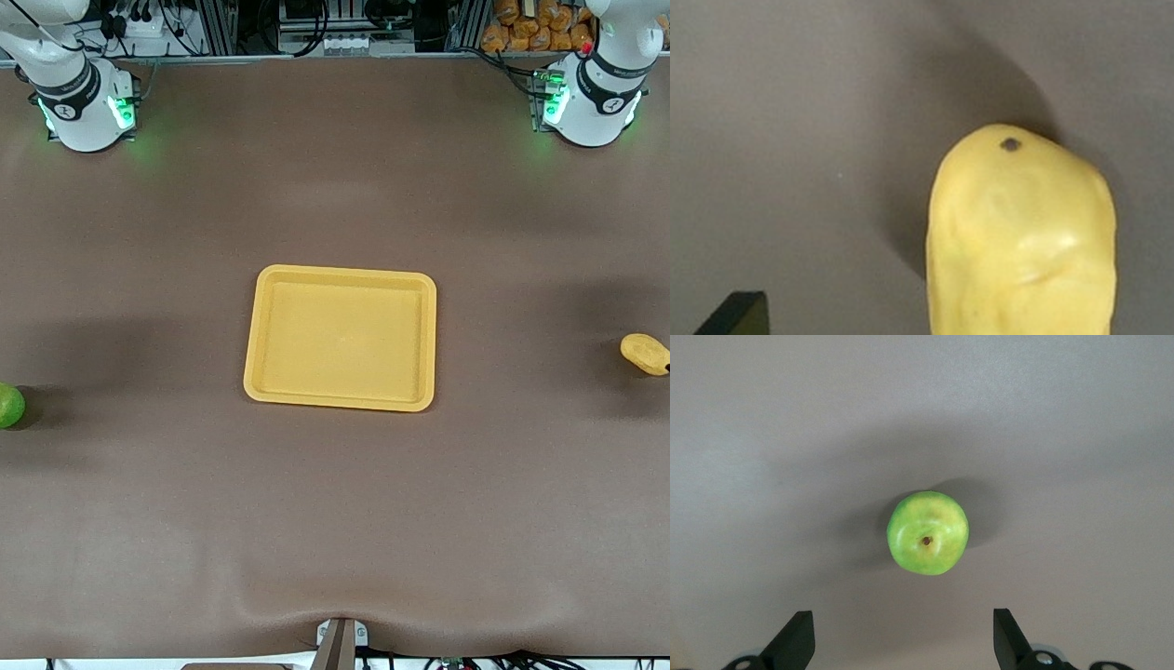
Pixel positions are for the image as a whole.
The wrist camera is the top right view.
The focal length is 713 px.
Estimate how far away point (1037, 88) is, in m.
0.204
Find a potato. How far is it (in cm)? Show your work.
Location: (1022, 268)
Opposite edges: (925, 268), (1116, 268)
Size in pixels = 1116 - 925 = 191 px
Physical size ≈ 4.7 cm
Depth = focal length · physical size / size in pixels = 713 · 4.7 / 191 = 17.5 cm
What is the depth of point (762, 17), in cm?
20.0
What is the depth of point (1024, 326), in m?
0.168
